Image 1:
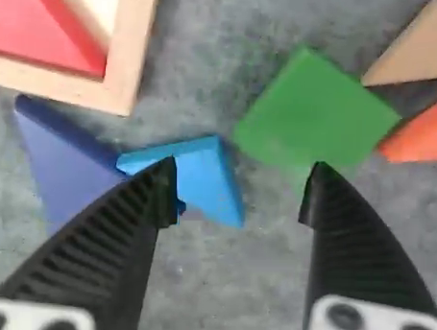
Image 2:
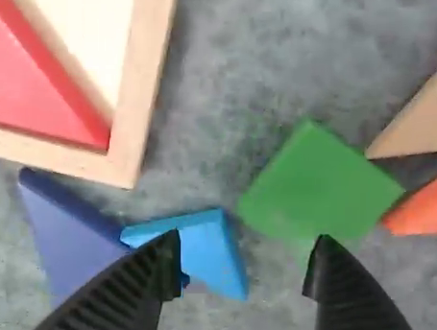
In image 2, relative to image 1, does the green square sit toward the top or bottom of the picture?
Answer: Bottom
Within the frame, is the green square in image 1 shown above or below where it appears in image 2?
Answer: Above
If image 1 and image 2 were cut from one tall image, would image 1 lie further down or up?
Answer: Down
